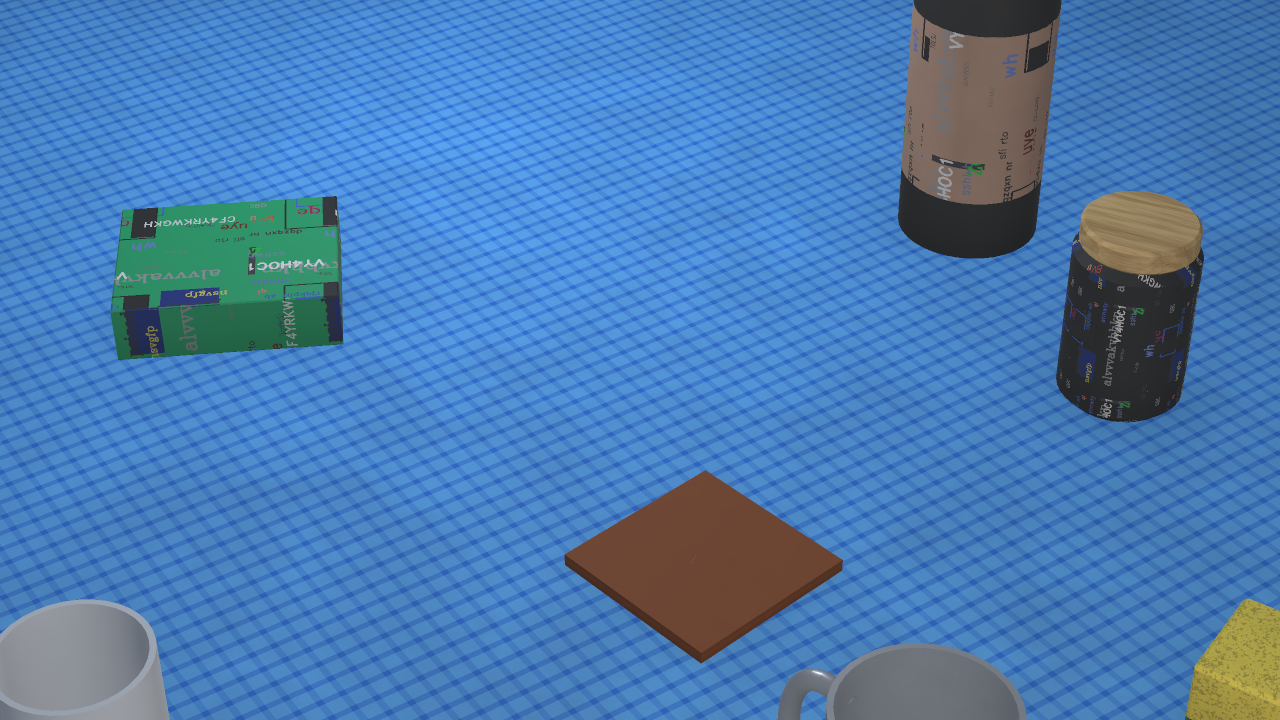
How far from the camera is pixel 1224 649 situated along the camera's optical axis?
3.646ft

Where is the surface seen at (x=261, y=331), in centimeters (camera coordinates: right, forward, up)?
(-22.3, 137.4, 1.7)

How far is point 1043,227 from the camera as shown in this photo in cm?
148.7

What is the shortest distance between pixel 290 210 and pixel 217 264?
70mm

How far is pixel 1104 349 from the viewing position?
4.236ft

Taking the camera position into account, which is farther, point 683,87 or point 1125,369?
point 683,87

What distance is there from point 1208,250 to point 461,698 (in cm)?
59.6

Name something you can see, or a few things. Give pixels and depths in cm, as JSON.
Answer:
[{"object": "box", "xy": [228, 278], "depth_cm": 138.1}, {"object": "tile", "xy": [703, 565], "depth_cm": 121.3}]

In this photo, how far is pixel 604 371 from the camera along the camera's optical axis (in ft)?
4.474

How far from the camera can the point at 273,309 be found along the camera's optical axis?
4.481ft

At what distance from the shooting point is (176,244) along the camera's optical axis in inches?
55.54

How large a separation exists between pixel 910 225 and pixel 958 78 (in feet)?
0.390

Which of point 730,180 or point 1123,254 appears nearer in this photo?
point 1123,254

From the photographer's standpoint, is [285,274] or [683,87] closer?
[285,274]

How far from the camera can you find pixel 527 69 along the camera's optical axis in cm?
165.8

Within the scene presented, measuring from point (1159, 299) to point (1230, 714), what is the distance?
0.258 m

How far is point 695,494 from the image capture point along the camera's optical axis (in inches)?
49.61

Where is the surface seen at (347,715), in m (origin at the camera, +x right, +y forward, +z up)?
(-0.142, 1.136, -0.173)
